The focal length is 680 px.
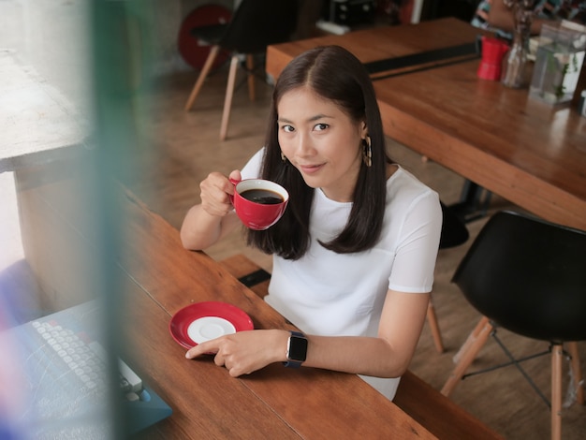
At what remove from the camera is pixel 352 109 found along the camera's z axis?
1.25 metres

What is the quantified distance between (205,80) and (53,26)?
13.1 ft

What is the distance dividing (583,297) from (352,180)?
0.64 m

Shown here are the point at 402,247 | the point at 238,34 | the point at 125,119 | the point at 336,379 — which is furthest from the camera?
the point at 238,34

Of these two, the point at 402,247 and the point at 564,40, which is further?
the point at 564,40

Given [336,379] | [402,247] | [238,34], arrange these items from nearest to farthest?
[336,379] < [402,247] < [238,34]

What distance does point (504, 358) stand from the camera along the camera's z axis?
7.57 ft

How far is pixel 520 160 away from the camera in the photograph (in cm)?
183

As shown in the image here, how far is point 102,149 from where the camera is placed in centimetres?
30

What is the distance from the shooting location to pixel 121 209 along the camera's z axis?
1.04ft

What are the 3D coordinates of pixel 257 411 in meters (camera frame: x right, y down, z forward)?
(-0.05, 0.29, 1.01)

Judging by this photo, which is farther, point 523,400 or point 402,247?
point 523,400

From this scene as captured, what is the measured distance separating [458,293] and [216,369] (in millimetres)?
1696

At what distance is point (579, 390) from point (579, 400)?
2.2 inches

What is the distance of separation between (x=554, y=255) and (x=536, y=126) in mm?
637

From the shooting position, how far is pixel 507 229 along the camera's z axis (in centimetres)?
161

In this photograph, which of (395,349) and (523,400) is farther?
(523,400)

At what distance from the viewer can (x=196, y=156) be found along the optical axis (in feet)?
11.0

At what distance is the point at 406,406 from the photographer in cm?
143

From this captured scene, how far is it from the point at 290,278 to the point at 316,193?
204 mm

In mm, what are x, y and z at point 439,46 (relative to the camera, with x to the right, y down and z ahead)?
(566, -670, 2611)

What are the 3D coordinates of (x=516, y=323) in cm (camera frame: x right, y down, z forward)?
(56, 26, 168)

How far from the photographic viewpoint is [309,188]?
4.66 feet
